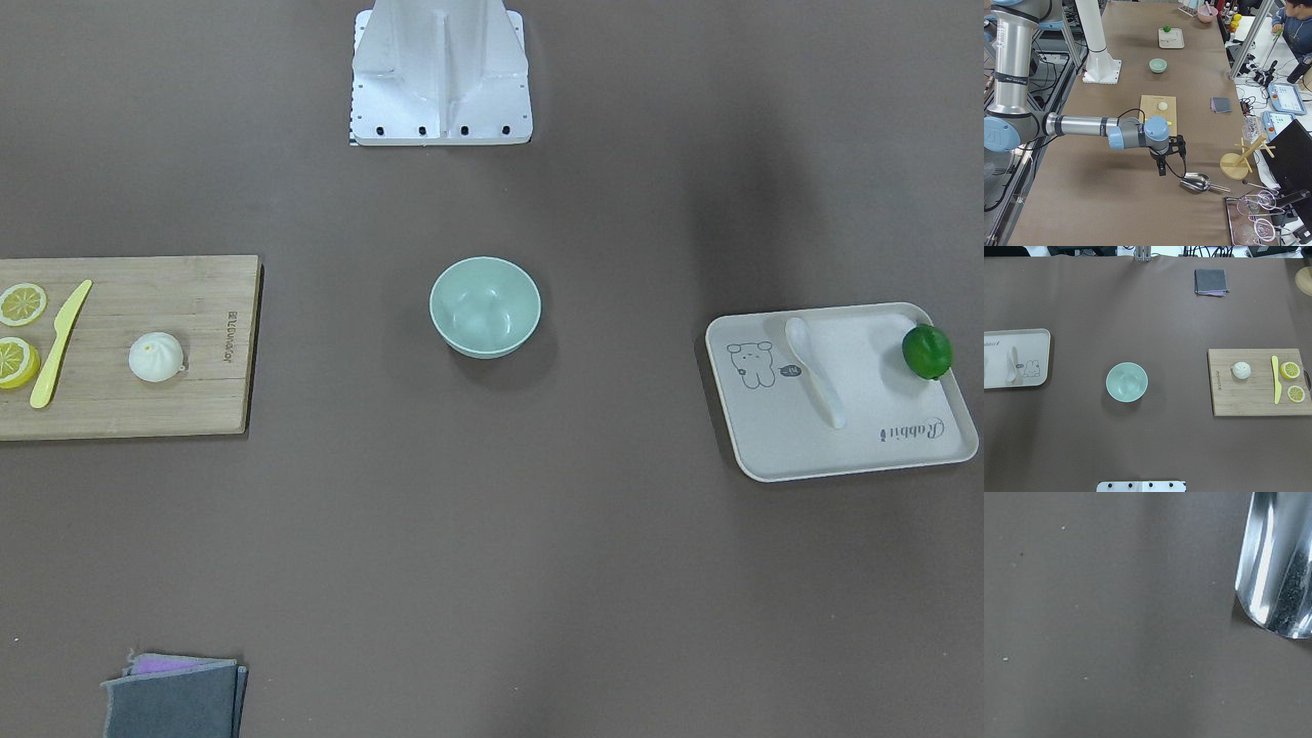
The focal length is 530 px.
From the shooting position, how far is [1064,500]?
376 mm

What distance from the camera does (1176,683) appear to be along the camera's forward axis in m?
0.34

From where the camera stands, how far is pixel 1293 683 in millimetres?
331

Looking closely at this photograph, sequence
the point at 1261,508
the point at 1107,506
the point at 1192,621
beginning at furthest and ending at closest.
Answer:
the point at 1107,506, the point at 1192,621, the point at 1261,508

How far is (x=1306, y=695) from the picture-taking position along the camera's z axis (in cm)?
32.8

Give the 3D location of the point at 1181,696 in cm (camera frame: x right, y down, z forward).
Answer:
(2.1, 5.3, 34.0)

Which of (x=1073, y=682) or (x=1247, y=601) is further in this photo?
(x=1073, y=682)

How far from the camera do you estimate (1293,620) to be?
324 mm

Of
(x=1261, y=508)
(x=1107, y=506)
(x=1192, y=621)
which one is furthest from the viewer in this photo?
(x=1107, y=506)

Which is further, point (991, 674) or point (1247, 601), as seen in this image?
point (991, 674)

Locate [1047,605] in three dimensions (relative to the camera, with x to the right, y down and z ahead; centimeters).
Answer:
(-6.7, -0.6, 36.4)

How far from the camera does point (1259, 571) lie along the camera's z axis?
0.33 m

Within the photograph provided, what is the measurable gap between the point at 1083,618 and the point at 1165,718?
3.36 inches

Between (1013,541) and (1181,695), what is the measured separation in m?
0.15

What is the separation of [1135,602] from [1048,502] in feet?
0.30

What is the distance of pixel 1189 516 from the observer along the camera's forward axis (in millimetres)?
361

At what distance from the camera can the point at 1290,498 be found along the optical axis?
32.4cm

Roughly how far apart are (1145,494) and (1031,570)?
0.09m

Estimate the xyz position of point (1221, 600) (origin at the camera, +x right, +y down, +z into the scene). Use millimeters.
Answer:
(48, -10, 347)

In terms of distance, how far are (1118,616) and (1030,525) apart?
8.7 centimetres

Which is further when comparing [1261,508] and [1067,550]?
[1067,550]

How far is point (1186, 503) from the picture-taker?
0.36 meters

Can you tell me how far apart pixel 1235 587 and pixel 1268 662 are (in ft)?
0.18
